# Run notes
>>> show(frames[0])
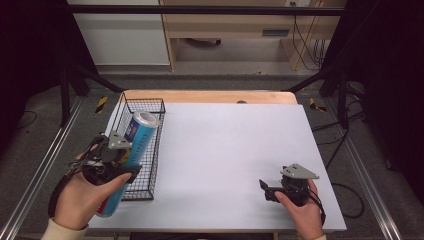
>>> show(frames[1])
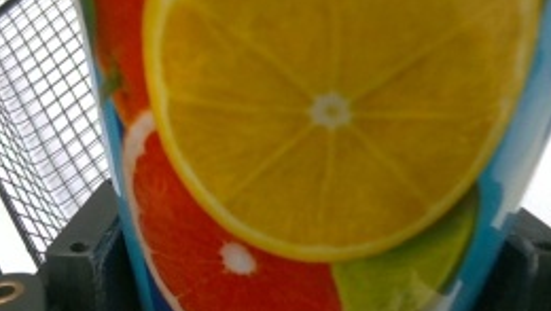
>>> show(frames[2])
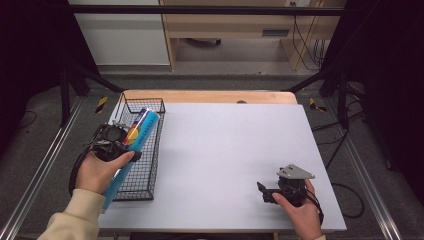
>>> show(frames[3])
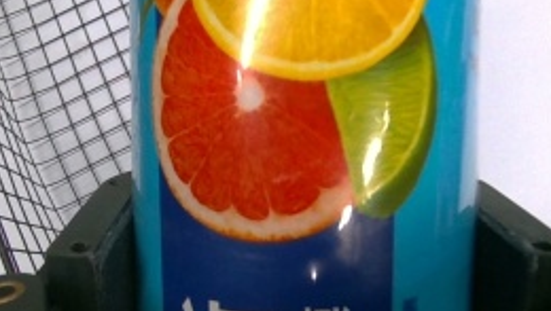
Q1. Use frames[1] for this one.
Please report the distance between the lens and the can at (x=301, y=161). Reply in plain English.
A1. In camera coordinates, the can at (x=301, y=161) has a depth of 5.0 cm.

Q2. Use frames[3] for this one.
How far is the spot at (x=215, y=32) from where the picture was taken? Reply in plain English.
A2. The spot at (x=215, y=32) appears at a camera distance of 6.4 cm.

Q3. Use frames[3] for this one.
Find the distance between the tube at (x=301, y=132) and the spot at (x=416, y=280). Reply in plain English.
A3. Taking depth into account, the tube at (x=301, y=132) and the spot at (x=416, y=280) are 2.7 cm apart.

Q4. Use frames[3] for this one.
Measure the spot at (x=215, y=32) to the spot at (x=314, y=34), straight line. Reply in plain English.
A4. The estimated distance from the spot at (x=314, y=34) to the spot at (x=215, y=32) is 1.4 cm.

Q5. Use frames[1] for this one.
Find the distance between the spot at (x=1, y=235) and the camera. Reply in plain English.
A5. The spot at (x=1, y=235) lies at roughly 31.6 cm from the camera.

